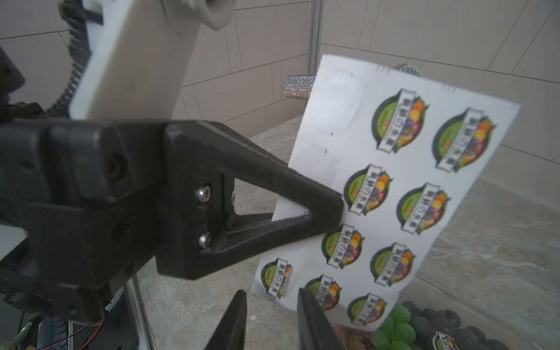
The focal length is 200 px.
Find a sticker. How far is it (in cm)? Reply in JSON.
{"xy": [461, 140], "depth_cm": 8.0}
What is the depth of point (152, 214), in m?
0.09
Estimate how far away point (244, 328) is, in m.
0.08
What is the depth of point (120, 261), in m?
0.07
